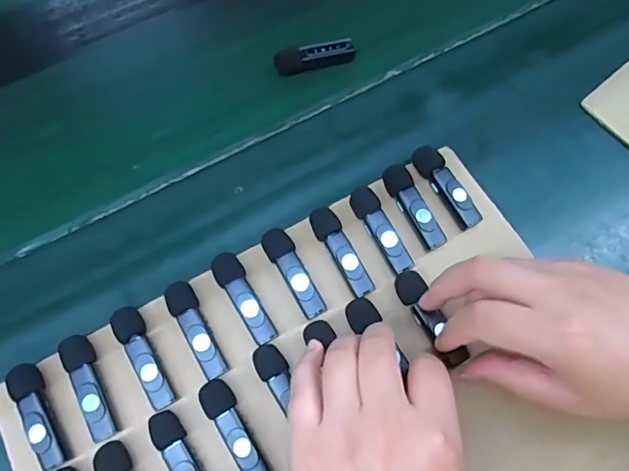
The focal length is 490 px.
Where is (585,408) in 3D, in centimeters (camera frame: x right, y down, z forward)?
(13.7, 8.7, 24.7)

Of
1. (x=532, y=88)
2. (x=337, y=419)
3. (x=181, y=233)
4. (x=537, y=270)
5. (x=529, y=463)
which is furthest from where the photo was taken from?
(x=532, y=88)

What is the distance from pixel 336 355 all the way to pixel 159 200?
19.1 centimetres

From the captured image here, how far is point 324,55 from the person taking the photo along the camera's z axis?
39.9 cm

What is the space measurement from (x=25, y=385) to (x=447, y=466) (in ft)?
0.81

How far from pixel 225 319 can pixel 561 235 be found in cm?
24.1

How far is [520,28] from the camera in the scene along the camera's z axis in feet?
1.34

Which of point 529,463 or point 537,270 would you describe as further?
point 529,463

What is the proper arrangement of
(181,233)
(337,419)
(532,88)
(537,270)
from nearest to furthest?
(337,419)
(537,270)
(181,233)
(532,88)

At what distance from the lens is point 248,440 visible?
285 millimetres

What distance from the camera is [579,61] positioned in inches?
15.38

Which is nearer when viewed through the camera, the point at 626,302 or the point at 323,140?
the point at 626,302

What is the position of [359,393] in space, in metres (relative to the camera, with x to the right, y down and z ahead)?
(0.022, 0.075, 0.235)

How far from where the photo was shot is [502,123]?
37.5cm

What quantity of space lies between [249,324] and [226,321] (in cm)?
2.3

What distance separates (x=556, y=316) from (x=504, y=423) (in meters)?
0.10

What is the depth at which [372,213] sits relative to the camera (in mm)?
337

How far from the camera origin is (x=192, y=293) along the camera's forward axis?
32.0 cm

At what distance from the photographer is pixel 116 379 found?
0.32 m

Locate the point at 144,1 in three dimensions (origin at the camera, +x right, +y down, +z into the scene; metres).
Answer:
(-0.155, -0.213, 0.446)

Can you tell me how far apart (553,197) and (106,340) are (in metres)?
0.33

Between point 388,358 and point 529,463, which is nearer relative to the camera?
point 388,358

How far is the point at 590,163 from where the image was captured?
36.7cm
